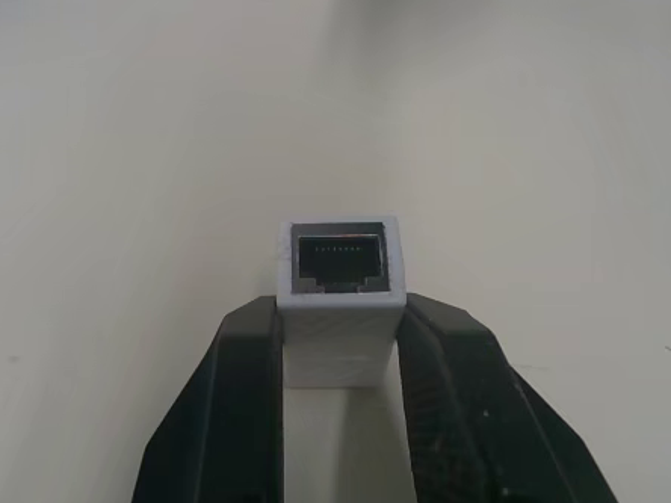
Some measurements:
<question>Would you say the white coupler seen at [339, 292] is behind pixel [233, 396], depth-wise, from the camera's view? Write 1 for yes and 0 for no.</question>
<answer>1</answer>
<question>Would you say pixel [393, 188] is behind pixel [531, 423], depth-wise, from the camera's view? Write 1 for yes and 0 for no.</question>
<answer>1</answer>
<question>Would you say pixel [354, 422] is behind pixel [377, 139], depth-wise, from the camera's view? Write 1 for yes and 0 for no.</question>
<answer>0</answer>
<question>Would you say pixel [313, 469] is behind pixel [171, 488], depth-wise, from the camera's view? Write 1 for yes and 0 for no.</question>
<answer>1</answer>
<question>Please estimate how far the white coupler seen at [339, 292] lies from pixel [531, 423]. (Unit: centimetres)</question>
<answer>Measured point to point, the white coupler seen at [339, 292] and pixel [531, 423] are 3.6 centimetres apart.</answer>
